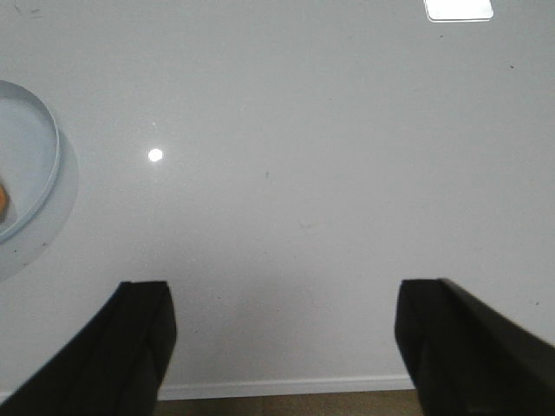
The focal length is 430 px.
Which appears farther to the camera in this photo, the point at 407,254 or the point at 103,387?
the point at 407,254

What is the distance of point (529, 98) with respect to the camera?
42.8 centimetres

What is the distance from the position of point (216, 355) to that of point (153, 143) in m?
0.203

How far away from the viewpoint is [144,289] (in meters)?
0.104

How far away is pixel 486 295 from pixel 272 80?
0.280 metres

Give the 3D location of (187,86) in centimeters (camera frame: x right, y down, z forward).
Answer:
(-8.8, -11.4, 43.5)

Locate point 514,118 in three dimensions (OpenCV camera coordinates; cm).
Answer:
(23.3, -7.7, 41.8)

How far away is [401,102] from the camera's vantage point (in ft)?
1.399

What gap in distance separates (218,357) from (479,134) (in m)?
0.312

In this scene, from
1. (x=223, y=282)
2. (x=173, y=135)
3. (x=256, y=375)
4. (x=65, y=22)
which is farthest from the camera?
(x=65, y=22)

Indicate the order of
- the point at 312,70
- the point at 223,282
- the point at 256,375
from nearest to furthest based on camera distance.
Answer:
the point at 256,375 → the point at 223,282 → the point at 312,70

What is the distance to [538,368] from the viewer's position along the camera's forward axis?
7.0 cm

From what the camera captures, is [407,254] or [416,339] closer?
[416,339]

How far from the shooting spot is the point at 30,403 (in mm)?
69

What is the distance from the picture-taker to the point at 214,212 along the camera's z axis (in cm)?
37.7

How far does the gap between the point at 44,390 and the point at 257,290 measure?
28.0 cm

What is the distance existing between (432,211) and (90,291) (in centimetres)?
29.6

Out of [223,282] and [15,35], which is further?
[15,35]

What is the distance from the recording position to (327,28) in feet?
1.536

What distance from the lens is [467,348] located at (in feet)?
0.271

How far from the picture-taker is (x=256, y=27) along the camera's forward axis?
0.469m

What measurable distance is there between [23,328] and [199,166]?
0.192 metres

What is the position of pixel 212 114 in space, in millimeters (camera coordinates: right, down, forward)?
(-61, -82, 420)
